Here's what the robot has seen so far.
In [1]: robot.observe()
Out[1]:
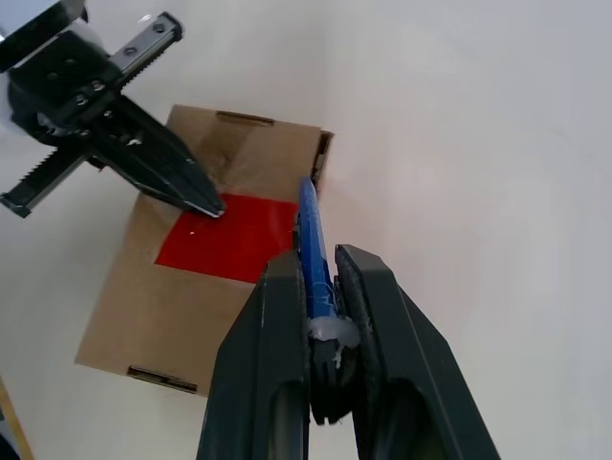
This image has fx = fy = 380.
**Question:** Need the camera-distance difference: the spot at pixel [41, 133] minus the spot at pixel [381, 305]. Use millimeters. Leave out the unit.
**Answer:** 101

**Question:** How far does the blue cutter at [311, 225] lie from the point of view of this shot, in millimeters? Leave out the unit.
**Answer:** 108

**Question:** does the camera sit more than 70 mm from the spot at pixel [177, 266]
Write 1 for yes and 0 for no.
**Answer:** 1

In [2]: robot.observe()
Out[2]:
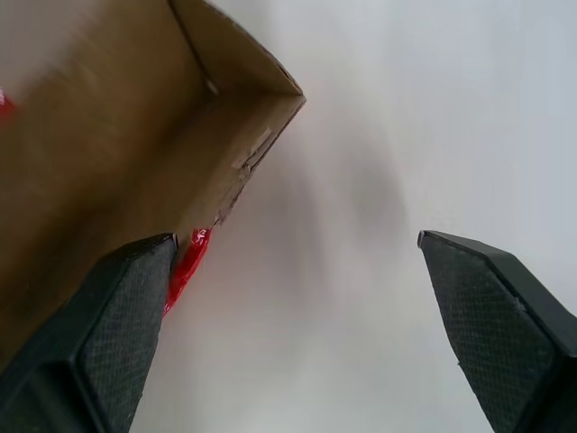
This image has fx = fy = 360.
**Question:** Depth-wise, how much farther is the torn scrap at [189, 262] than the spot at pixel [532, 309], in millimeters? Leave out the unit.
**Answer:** 34

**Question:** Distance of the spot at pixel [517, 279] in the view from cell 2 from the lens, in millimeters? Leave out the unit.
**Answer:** 67

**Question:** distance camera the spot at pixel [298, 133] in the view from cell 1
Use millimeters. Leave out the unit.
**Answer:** 182

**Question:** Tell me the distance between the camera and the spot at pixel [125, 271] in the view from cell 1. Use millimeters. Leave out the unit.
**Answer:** 162

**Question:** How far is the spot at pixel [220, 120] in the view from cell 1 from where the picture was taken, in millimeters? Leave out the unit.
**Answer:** 194

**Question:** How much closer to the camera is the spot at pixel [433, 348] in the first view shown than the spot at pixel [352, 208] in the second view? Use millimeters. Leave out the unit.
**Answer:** 76

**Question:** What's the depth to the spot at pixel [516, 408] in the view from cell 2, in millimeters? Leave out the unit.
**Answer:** 63

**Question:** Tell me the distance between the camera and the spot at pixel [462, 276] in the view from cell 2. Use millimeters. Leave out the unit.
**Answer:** 79

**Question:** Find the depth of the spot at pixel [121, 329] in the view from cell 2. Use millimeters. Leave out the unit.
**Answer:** 67

